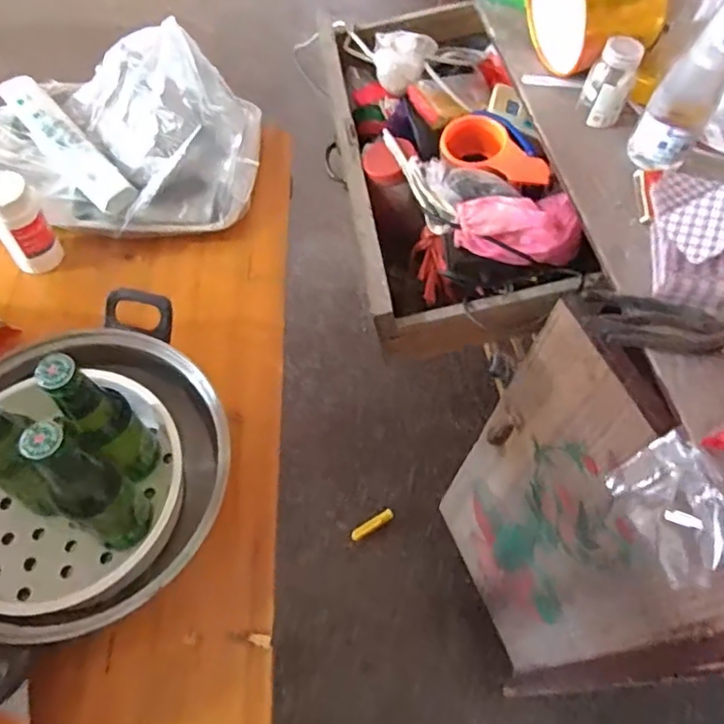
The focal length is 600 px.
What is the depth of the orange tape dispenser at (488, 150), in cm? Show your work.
Opposite edges: (441, 134), (551, 172)
True size ≈ 14.2 cm
Apparent size = √((551 − 441)² + (172 − 134)²) = 116 px
Depth = focal length × true size / apparent size = 600 × 14.2 / 116 = 73.4 cm
